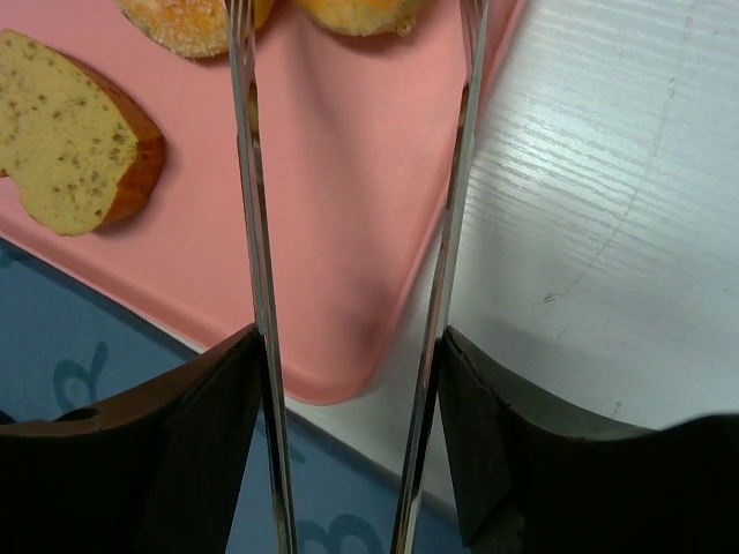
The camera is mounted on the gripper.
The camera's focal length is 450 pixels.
How far is the spot at pixel 66,77 away from the spot at pixel 542,418 in centimeters?

25.0 cm

Is the spot at pixel 510,118 further away from the camera than the spot at pixel 217,98? Return a boolean.

false

Work out whether the spot at pixel 542,418 or the spot at pixel 408,513 is the more distant one.

the spot at pixel 408,513

The spot at pixel 204,334 is how far from the camera in centimeters?

23.1 cm

Estimate how far from the lens the spot at pixel 66,77 is. Measure in centimeters.

21.1 cm

